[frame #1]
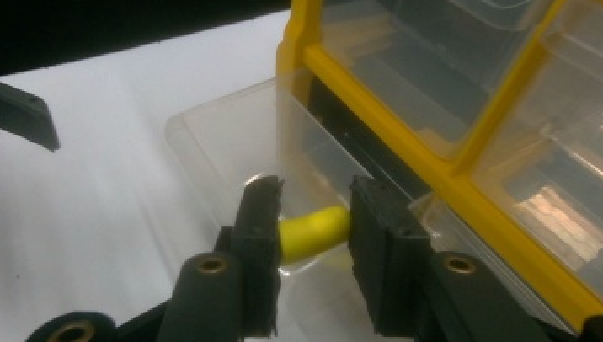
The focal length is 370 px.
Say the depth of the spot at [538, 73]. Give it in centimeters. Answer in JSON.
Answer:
{"estimate_cm": 13.1}
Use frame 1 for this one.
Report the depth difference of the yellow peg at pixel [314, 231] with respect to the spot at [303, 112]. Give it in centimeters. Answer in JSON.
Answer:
{"estimate_cm": -14.1}
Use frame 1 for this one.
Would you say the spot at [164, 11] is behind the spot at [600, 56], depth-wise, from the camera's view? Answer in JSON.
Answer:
{"estimate": true}
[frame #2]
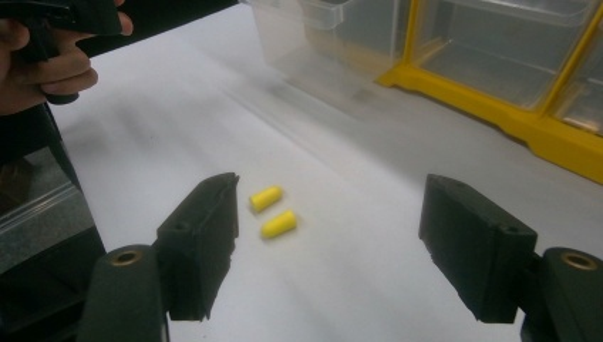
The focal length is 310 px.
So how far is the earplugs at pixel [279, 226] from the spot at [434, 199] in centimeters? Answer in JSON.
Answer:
{"estimate_cm": 13.1}
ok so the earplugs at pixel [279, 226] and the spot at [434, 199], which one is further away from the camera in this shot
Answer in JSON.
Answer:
{"estimate": "earplugs at pixel [279, 226]"}
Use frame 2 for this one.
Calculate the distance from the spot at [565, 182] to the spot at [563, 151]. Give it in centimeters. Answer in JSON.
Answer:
{"estimate_cm": 2.1}
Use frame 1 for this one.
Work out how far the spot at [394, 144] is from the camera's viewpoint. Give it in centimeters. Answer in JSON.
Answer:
{"estimate_cm": 19.5}
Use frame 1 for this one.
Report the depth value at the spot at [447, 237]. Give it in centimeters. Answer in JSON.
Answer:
{"estimate_cm": 17.9}
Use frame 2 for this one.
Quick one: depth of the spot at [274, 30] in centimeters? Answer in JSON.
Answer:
{"estimate_cm": 27.4}
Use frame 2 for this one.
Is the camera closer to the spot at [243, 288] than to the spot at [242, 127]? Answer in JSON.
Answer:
{"estimate": true}
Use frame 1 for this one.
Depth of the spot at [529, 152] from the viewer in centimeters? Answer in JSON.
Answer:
{"estimate_cm": 14.7}
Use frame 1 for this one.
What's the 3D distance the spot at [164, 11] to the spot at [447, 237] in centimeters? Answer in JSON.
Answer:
{"estimate_cm": 41.6}
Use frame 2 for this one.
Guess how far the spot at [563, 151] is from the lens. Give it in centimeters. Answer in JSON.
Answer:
{"estimate_cm": 21.8}
